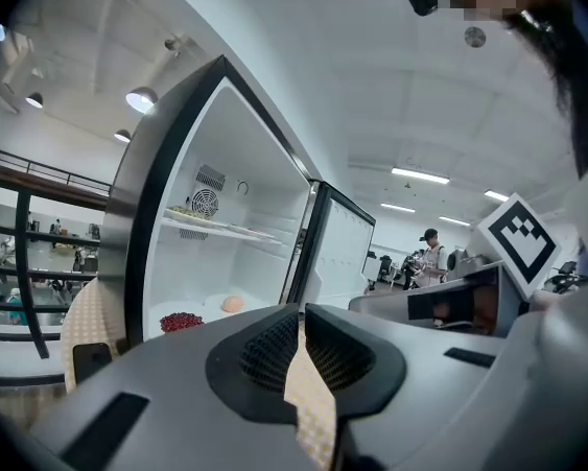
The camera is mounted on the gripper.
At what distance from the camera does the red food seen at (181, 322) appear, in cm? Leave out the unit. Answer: 25.5
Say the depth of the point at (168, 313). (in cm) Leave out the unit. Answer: 25.8
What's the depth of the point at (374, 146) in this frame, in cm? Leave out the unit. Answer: 316.7
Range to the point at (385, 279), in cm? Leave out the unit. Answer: 557.9
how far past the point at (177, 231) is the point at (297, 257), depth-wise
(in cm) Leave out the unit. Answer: 14.3
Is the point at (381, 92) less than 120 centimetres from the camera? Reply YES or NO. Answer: NO
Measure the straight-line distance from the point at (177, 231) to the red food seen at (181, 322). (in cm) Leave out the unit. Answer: 21.0
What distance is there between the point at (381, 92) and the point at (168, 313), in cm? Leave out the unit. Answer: 344.5
